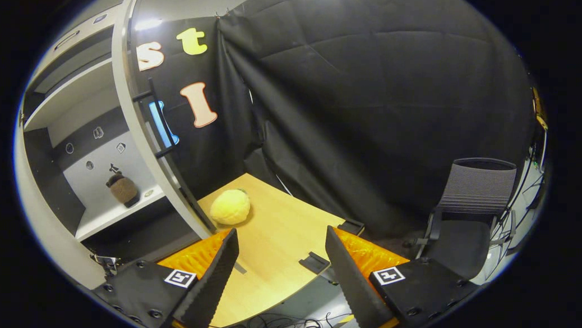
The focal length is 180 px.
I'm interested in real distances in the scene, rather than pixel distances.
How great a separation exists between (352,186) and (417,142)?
44.8 cm

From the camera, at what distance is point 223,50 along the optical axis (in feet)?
3.037

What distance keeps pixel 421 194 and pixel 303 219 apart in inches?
24.50

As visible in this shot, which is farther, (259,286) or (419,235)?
(419,235)

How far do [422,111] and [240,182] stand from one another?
97.1 cm

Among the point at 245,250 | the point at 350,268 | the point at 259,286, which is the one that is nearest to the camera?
the point at 350,268

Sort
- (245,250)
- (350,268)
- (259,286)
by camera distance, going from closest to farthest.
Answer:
(350,268) → (259,286) → (245,250)

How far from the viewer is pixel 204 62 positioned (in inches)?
34.26

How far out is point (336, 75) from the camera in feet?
2.133

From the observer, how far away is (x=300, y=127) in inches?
36.61

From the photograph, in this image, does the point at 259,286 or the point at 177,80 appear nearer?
the point at 259,286

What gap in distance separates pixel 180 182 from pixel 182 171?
57.4 cm

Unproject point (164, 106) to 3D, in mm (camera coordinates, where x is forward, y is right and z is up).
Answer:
(742, -685, 348)

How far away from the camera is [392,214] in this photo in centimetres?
90.3

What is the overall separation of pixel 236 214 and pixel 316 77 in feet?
2.460

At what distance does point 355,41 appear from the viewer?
50.2cm

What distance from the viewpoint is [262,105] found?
105.6 cm

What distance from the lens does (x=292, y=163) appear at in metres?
1.099

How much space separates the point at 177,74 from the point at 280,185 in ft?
3.464

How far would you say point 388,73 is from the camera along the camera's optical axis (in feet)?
1.669

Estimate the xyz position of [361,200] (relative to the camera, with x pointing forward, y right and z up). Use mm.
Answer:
(938, 404, -238)

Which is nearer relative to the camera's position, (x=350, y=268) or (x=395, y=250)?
(x=350, y=268)

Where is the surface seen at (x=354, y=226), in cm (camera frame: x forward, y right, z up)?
(49.4, 19.7, -21.6)
